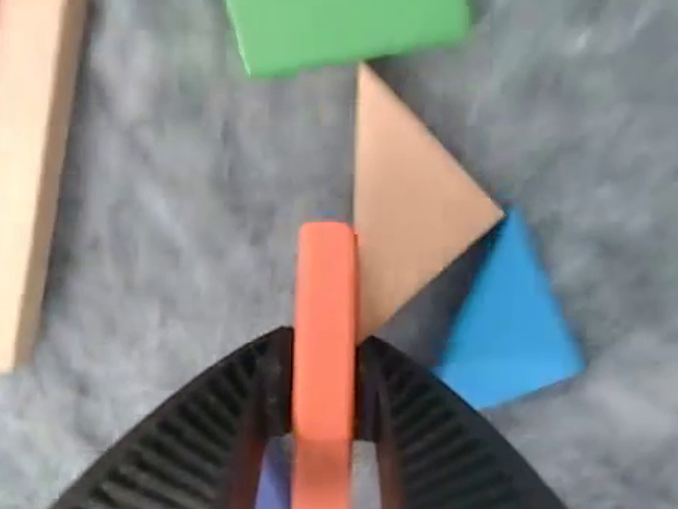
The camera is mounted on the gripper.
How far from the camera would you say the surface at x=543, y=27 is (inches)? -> 4.3 in.
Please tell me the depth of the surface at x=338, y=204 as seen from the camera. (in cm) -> 12.3 cm.
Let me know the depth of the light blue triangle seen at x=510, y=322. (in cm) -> 12.3 cm.
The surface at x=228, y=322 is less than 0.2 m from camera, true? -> Yes.
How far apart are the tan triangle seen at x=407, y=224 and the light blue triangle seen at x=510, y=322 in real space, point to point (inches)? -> 1.1 in.
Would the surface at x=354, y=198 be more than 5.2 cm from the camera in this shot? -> Yes.
